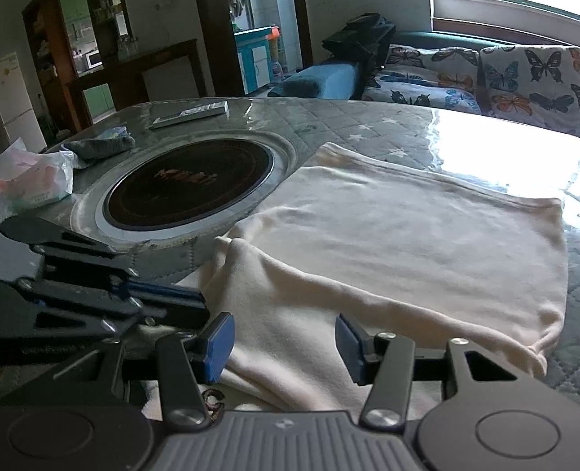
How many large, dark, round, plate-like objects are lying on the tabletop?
One

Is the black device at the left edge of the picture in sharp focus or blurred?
Blurred

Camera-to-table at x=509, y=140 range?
40.3 centimetres

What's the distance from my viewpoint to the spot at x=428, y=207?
29.6 centimetres

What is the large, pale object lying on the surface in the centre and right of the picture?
It is a white cloth with raised, rumpled edges.

